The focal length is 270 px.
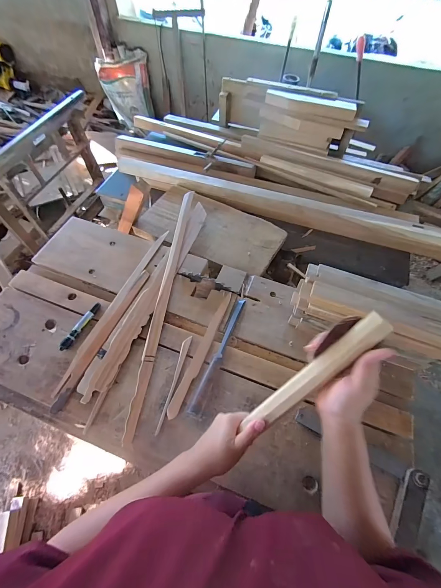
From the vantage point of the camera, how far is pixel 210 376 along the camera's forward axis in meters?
0.578

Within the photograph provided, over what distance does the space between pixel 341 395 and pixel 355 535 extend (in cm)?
16.7

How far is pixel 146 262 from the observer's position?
2.484ft

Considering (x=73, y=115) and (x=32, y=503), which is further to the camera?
(x=73, y=115)

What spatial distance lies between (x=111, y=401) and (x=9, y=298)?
15.24 inches

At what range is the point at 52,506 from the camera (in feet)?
3.586

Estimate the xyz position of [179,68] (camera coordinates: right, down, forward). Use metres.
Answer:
(-0.273, -1.510, 1.817)

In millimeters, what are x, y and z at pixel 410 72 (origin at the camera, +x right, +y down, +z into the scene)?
(1026, -1195, 1454)

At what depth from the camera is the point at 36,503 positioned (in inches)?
42.99

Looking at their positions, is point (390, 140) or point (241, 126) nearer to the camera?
point (241, 126)

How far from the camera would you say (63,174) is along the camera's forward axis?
1855 millimetres

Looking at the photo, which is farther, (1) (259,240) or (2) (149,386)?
(1) (259,240)

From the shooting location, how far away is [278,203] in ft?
2.991

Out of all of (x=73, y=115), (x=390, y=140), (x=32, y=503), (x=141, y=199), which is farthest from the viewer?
(x=390, y=140)

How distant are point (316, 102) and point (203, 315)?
0.835 metres

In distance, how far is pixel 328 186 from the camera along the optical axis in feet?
3.163

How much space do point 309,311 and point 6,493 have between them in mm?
1456

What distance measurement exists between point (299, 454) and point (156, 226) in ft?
2.407

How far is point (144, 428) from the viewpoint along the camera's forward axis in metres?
0.544

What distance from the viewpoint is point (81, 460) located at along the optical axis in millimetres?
1199

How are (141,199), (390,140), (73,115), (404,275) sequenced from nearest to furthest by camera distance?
(141,199) < (404,275) < (73,115) < (390,140)

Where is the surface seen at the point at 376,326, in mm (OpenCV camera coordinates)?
(187, 40, 320)

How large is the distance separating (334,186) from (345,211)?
0.109 meters
